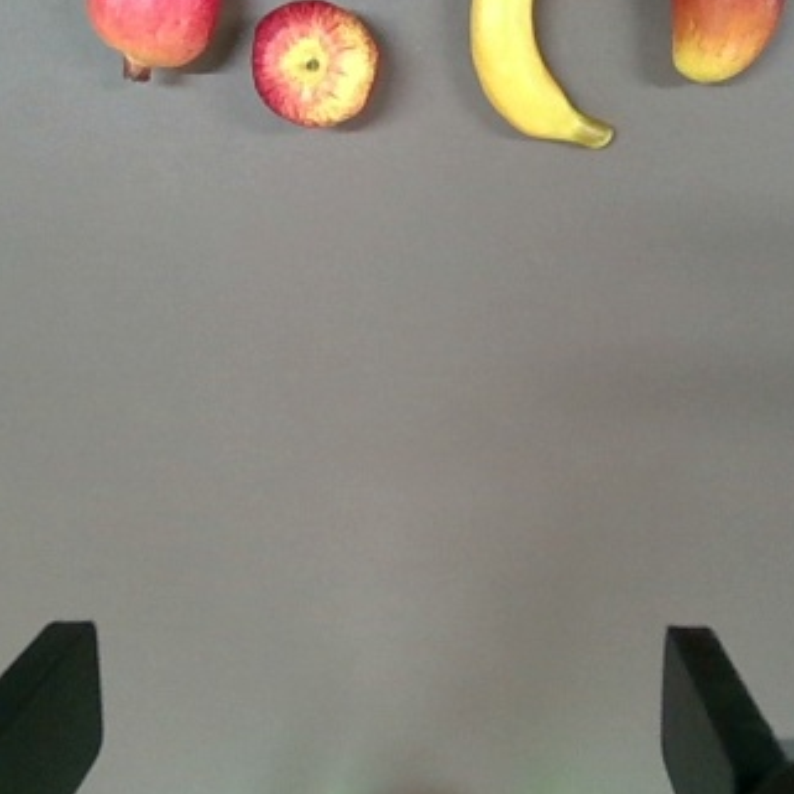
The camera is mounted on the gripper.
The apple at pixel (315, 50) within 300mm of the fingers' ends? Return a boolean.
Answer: False
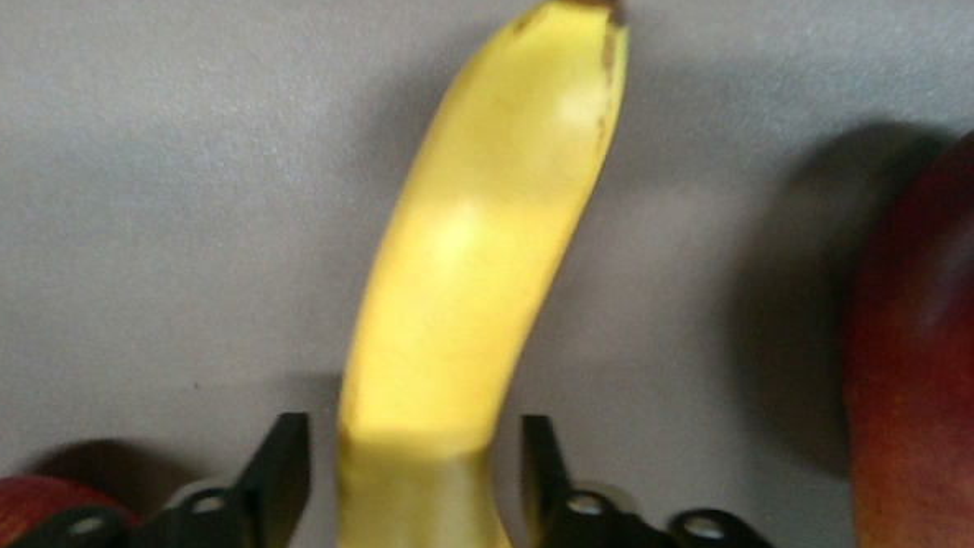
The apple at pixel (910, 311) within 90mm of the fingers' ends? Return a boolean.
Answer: False
